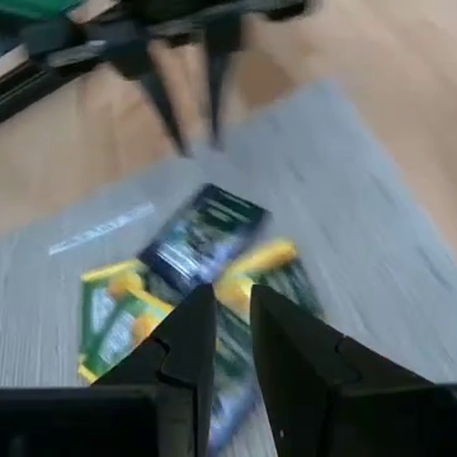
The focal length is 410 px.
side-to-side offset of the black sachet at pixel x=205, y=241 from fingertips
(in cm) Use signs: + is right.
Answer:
-0.5
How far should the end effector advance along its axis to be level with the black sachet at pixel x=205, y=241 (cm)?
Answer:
15.6
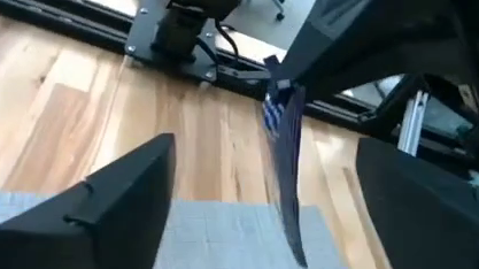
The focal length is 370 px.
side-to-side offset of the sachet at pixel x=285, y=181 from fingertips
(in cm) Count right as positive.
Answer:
+0.7
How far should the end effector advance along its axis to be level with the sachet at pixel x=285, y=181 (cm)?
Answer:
2.4
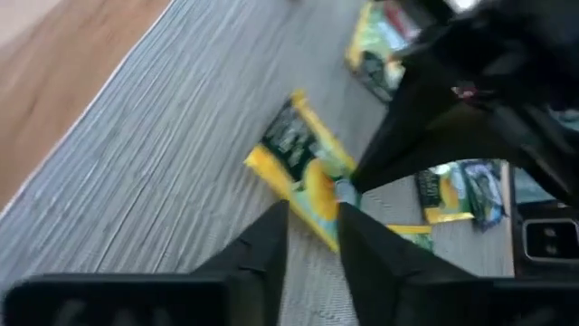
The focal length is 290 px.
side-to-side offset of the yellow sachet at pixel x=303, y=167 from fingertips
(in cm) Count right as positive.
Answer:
-0.5
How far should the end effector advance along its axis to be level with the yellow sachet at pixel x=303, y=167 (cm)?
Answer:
3.8
